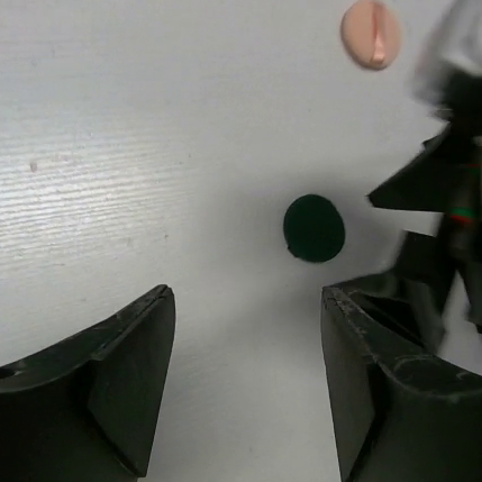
Question: With a dark bar growing down from the image's top, would the dark green round disc at 314,230 stay uncovered longer than the peach-pink disc at 369,26?
Answer: yes

Question: If the photo were rotated 180 degrees, which side would the peach-pink disc at 369,26 end up on, left or right?
Answer: left

